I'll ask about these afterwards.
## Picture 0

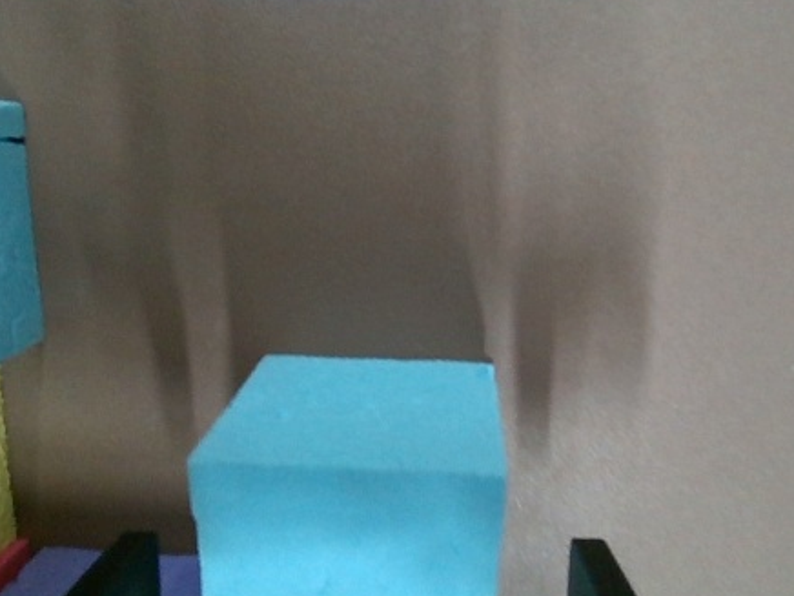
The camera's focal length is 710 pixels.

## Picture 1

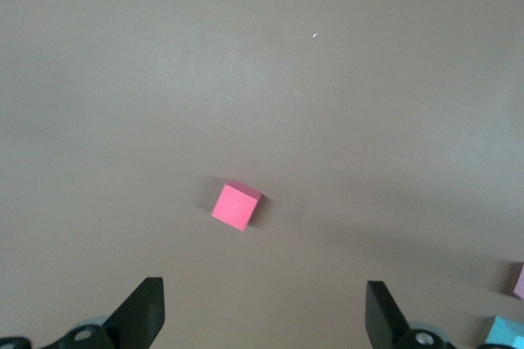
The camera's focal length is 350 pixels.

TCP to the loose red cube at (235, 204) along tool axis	0.403 m
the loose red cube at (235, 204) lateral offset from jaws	left 0.075 m
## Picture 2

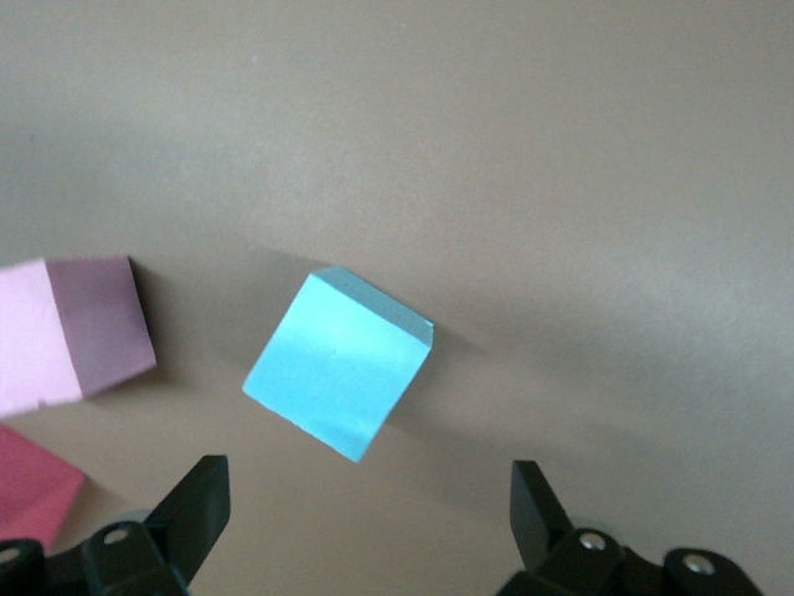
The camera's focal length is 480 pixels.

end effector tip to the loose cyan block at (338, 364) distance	0.055 m
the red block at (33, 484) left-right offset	left 0.189 m
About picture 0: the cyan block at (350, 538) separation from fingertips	0.045 m
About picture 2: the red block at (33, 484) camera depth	0.258 m
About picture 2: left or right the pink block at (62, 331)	left
